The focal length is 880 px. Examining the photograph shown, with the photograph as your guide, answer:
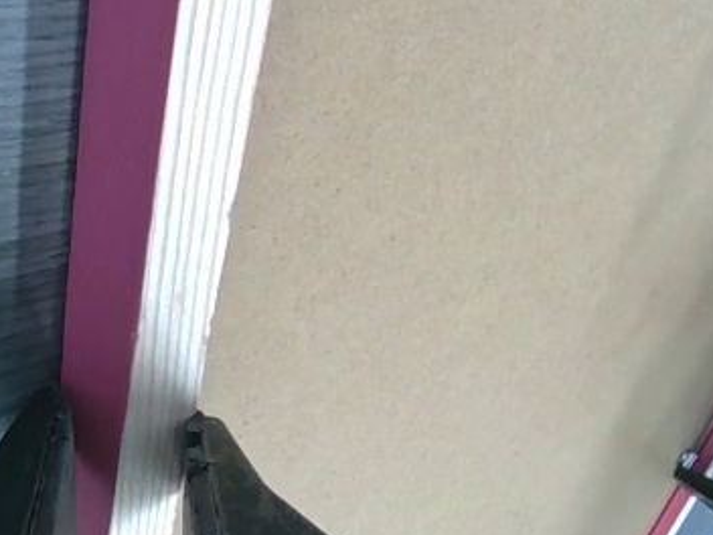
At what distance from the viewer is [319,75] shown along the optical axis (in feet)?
0.492

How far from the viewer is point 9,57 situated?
0.109m

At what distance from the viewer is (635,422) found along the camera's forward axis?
0.365m

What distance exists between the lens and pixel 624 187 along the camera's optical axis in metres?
0.256

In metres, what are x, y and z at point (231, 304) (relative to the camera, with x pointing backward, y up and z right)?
(-0.159, -0.007, -0.023)

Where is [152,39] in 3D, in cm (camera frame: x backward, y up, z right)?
(-11.2, 3.0, -2.6)

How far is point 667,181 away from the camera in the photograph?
274 millimetres

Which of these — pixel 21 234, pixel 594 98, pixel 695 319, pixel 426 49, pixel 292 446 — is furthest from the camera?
pixel 695 319

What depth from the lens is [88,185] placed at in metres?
0.125

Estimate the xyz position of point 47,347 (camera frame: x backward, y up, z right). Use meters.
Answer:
(-0.137, -0.013, -0.050)

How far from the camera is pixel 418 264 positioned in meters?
0.200

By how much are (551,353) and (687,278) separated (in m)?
0.076

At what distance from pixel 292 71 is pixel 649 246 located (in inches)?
6.84

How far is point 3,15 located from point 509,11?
10.5cm

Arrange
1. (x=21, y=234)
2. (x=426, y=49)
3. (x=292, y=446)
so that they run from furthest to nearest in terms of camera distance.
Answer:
(x=292, y=446)
(x=426, y=49)
(x=21, y=234)

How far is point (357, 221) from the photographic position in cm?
17.6

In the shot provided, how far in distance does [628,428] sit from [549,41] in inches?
8.26

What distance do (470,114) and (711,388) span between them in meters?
0.277

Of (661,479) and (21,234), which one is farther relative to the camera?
(661,479)

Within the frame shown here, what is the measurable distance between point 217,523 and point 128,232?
0.165 feet

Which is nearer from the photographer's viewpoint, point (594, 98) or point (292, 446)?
point (292, 446)

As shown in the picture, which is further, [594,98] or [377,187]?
[594,98]

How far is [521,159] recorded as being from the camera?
0.690 ft
